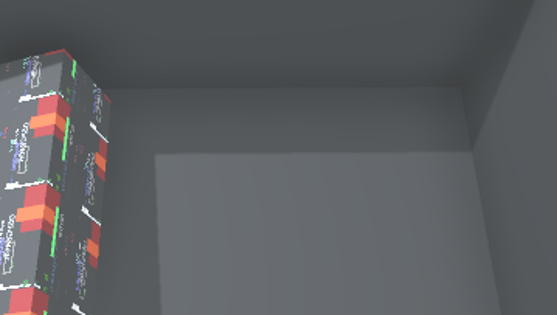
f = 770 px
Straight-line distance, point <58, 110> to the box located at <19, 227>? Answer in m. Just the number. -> 0.073
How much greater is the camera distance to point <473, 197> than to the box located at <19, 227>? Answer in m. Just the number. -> 0.134
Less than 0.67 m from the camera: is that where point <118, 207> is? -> Yep
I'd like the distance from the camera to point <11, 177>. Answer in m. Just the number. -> 0.420
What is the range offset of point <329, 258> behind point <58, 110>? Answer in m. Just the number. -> 0.075
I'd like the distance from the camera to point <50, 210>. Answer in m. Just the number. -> 0.410
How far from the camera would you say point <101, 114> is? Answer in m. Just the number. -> 0.491
